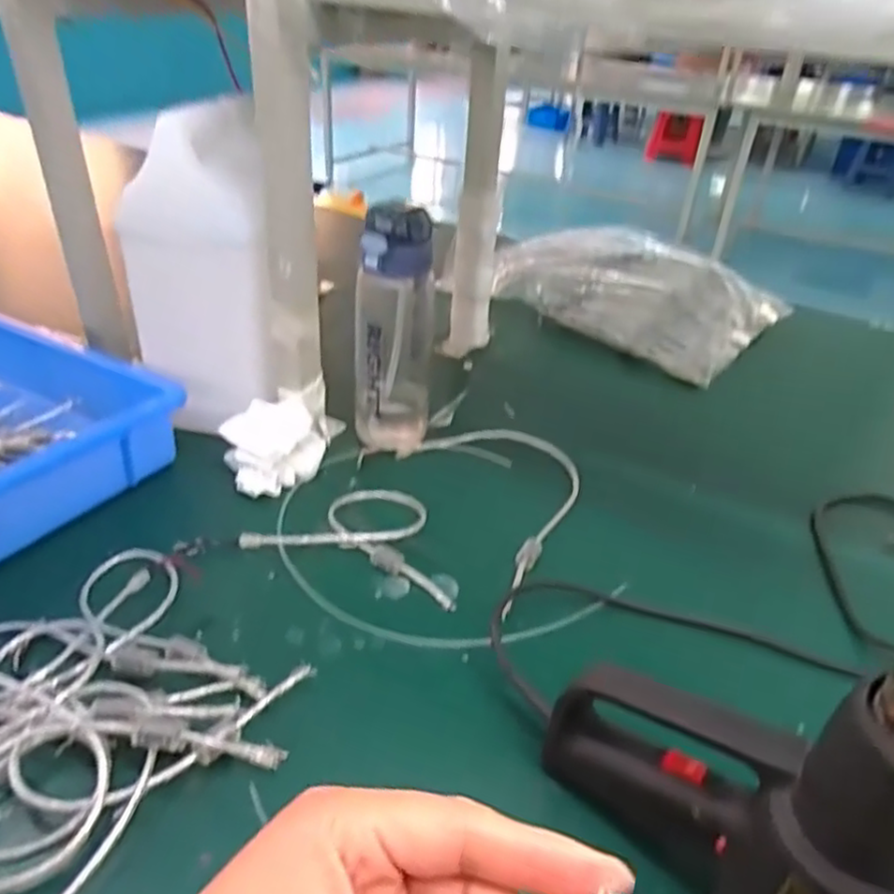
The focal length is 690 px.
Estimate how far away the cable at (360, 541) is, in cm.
60.3
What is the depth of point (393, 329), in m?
0.632
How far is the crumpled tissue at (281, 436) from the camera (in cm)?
65.8
